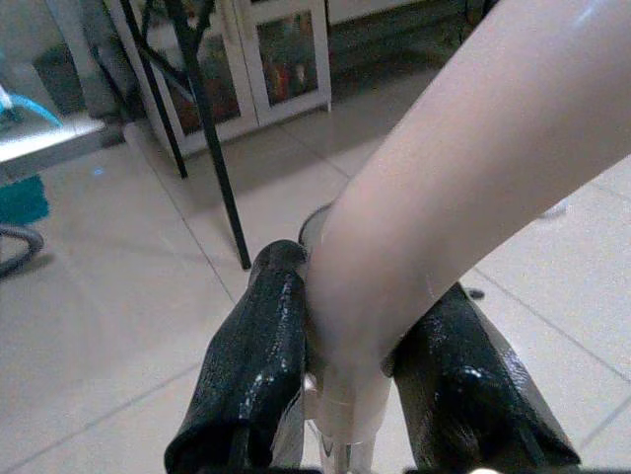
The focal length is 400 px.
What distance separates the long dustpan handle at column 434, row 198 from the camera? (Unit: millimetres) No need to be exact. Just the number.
55
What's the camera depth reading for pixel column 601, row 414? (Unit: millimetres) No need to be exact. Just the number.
675
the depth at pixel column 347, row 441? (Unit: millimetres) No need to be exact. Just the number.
107
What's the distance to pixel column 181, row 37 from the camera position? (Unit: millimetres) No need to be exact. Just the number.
687
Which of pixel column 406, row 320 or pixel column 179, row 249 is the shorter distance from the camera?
pixel column 406, row 320
